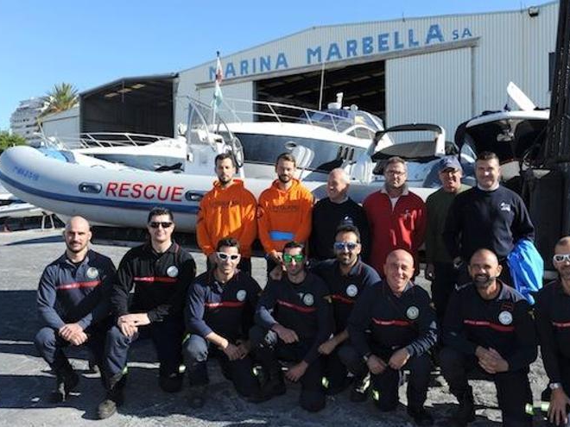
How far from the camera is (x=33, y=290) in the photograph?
22.7ft

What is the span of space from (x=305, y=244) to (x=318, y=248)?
0.37ft

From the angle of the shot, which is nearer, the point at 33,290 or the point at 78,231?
the point at 78,231

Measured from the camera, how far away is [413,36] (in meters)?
16.0

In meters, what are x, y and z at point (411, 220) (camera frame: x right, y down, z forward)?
(0.90, 0.05, 3.94)

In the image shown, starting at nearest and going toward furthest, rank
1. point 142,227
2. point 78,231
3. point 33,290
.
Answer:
point 78,231 < point 142,227 < point 33,290

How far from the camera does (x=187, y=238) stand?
222 inches

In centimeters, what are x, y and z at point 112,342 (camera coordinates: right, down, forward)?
(-108, 81, 360)

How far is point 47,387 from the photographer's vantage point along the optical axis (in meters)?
3.87

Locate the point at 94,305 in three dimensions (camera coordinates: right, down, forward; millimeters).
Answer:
(-1288, 626, 3883)

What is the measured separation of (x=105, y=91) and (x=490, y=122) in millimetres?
21897

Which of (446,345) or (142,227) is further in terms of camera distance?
(142,227)

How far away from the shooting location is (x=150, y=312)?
389 cm

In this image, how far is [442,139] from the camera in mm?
6997

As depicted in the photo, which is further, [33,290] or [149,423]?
[33,290]

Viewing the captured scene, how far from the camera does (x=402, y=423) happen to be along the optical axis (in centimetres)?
320

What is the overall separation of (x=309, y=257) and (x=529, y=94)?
12500mm

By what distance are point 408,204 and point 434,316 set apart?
90cm

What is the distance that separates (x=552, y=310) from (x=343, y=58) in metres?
15.1

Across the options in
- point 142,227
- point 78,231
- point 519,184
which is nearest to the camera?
point 78,231

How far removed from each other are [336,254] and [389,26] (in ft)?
46.4

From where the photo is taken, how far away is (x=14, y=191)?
6.63 m

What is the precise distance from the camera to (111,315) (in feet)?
12.8
